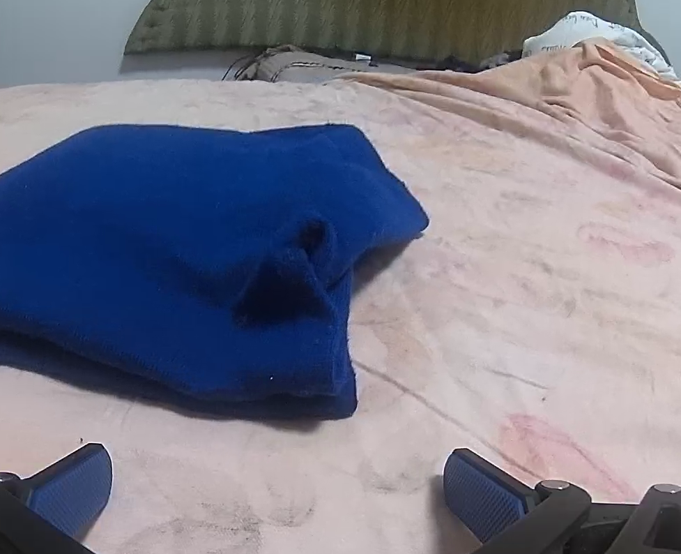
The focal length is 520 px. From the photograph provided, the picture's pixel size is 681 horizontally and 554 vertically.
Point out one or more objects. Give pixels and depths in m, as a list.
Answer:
- blue garment [152,259]: 0.210 m

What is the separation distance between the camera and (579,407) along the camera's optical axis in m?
0.182

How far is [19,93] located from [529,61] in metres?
0.832

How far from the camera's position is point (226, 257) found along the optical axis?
211 mm

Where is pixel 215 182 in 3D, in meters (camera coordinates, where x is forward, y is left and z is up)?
(0.256, 0.063, 0.049)

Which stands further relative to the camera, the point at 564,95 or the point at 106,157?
the point at 564,95

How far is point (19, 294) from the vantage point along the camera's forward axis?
0.571 ft

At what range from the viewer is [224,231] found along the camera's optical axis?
0.225 meters

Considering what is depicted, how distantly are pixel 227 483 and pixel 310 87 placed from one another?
0.681 meters

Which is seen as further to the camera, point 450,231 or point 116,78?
point 116,78

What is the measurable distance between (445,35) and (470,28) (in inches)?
3.78

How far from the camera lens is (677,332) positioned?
23.8cm

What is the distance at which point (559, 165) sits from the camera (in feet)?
1.556

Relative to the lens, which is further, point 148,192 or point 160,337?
point 148,192

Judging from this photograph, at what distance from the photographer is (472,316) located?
231 mm

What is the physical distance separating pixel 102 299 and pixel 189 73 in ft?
4.736

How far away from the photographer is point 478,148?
0.495 metres

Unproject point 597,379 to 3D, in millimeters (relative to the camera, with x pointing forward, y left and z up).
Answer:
(198, -110, -41)
